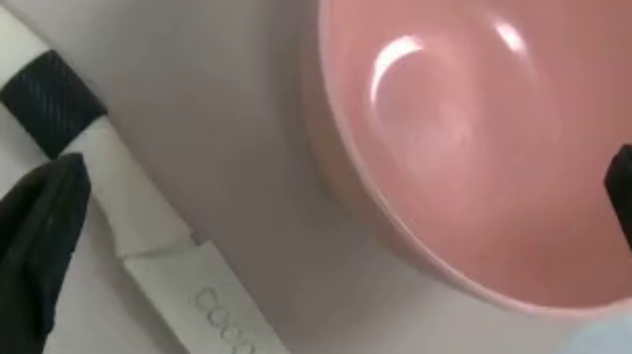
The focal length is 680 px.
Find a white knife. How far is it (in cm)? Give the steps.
Position in the image: (179, 270)
Opposite edges: (126, 266), (184, 223)
Span in the image = sqrt((184 - 126)**2 + (266 - 223)**2) = 72 px
Physical span ~ 2.3 cm
Depth = focal length * physical span / span in the image = 680 * 2.3 / 72 = 21.7 cm
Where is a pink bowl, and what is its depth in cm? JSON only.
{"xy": [529, 48], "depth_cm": 25.8}
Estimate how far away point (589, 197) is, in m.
0.243
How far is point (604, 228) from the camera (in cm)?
22.9
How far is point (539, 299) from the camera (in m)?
0.194
